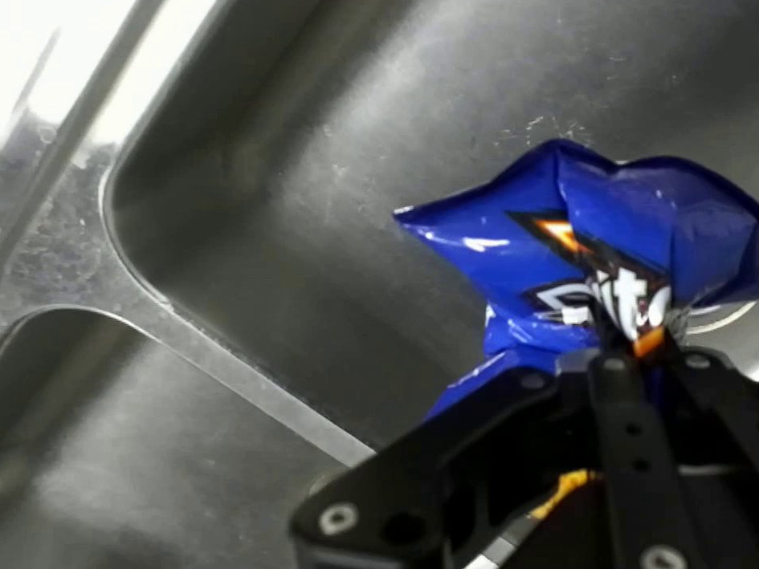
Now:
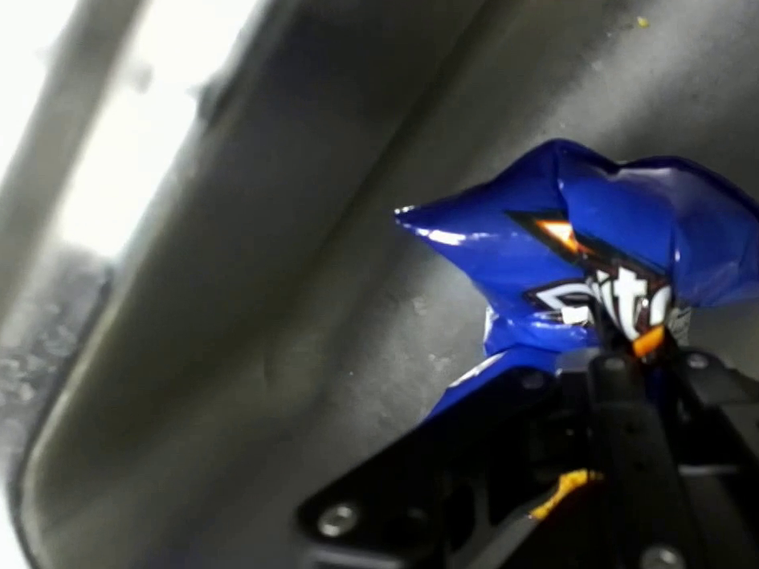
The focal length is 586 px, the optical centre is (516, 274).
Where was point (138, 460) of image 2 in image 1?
[157, 195]
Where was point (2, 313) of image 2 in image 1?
[109, 88]
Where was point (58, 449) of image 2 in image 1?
[126, 172]
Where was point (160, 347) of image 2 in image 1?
[177, 123]
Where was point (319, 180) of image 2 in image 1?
[266, 35]
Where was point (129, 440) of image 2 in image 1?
[154, 181]
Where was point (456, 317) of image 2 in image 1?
[352, 140]
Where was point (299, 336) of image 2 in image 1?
[245, 144]
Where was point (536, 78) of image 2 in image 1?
out of view
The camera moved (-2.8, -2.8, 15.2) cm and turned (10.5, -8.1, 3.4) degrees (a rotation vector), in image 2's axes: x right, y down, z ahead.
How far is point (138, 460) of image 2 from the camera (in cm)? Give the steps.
Same point in image 1: (157, 195)
Lens distortion: small
With the camera's turn undone = (157, 195) rotated by (-10.5, 8.1, -3.4) degrees = (263, 322)
Shift in y = 322 - 460 = -138 px
Pixels from centre = 322 - 274 = 48 px
Depth = (focal length × move down - pixels from centre × move ahead) / shift = (586 × (-2.8) - 48 × 15.2) / (-138) = (-1640.8 - 729.6) / (-138) = -2370.4 / (-138) = 17.2 cm
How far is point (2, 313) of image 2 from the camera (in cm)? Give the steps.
Same point in image 1: (109, 88)
Lens distortion: small
With the camera's turn undone = (109, 88) rotated by (-10.5, 8.1, -3.4) degrees = (227, 230)
Shift in x = 227 - 2 = 225 px
Pixels from centre = 227 - 516 = -289 px
Depth = (focal length × move right - pixels from centre × move ahead) / shift = (586 × (-2.8) - (-289) × 15.2) / 225 = (-1640.8 - (-4392.8)) / 225 = 2752 / 225 = 12.2 cm
